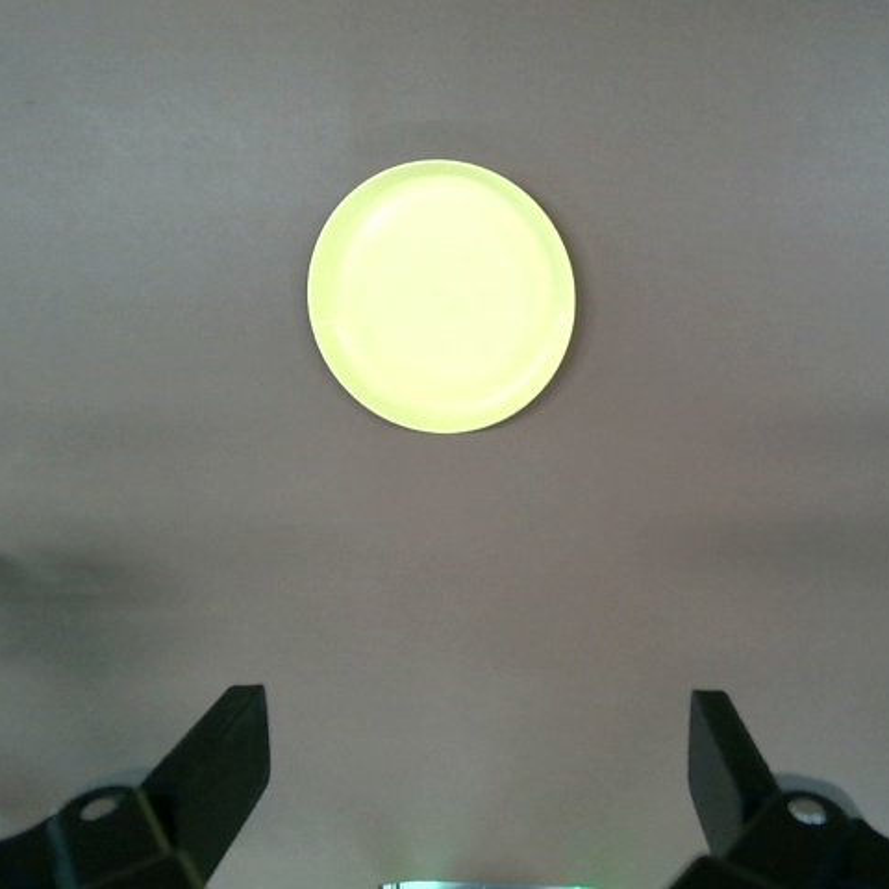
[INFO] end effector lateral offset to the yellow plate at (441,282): left: 50 millimetres
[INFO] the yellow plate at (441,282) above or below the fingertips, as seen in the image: above
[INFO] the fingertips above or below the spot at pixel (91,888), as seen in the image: above
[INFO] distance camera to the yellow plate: 499 millimetres
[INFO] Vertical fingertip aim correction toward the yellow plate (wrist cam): up
